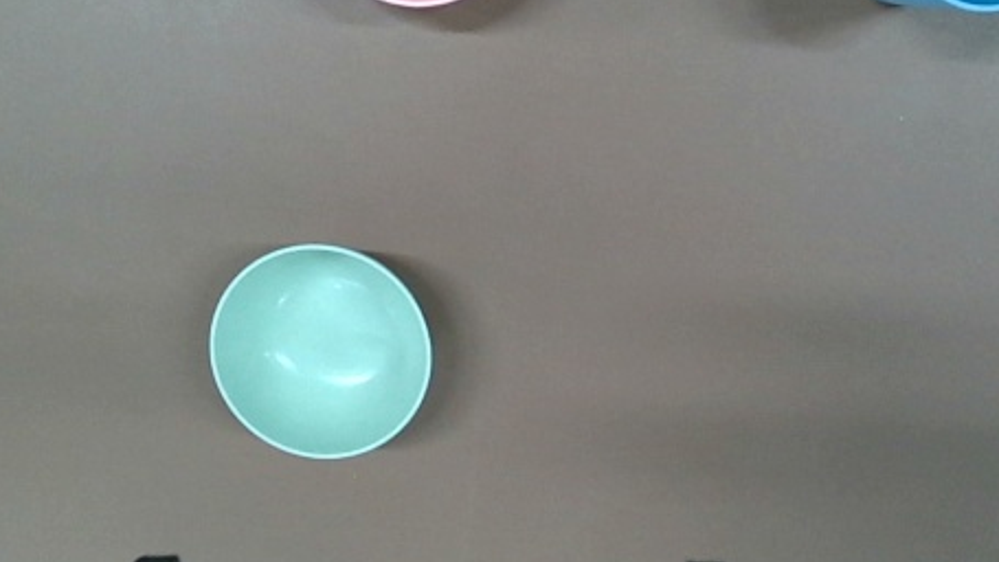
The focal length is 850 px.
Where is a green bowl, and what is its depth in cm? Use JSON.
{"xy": [319, 339], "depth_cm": 56.1}
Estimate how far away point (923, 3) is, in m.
0.447
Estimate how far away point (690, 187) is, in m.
0.534
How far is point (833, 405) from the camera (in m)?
0.560
